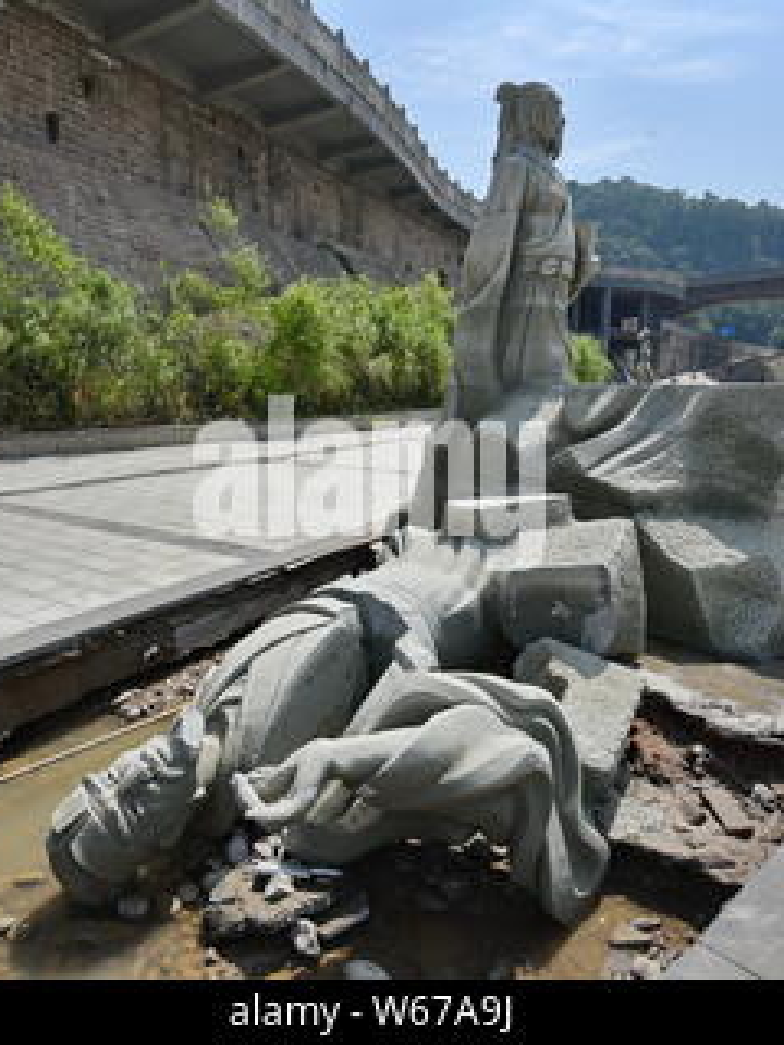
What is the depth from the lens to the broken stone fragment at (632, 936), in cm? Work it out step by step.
Edge pixels: (609, 937), (657, 937)
True size across the line of sight: about 11.3 cm
Apparent size = 657 - 609 = 48 px
Focal length: about 700 px
Depth = focal length * true size / apparent size = 700 * 11.3 / 48 = 164.8 cm
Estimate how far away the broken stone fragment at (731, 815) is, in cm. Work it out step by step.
Edge pixels: (708, 786), (747, 838)
True size across the line of sight: about 18.6 cm
Apparent size = sqrt((747 - 708)^2 + (838 - 786)^2) = 65 px
Depth = focal length * true size / apparent size = 700 * 18.6 / 65 = 200.3 cm
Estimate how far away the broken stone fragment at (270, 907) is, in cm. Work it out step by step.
Edge pixels: (202, 909), (337, 887)
True size across the line of sight: about 33.5 cm
Apparent size = sqrt((337 - 202)^2 + (909 - 887)^2) = 137 px
Depth = focal length * true size / apparent size = 700 * 33.5 / 137 = 171.2 cm
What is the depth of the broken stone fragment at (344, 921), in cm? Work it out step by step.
Edge pixels: (318, 936), (369, 900)
True size across the line of sight: about 15.3 cm
Apparent size = sqrt((369 - 318)^2 + (936 - 900)^2) = 62 px
Depth = focal length * true size / apparent size = 700 * 15.3 / 62 = 172.7 cm
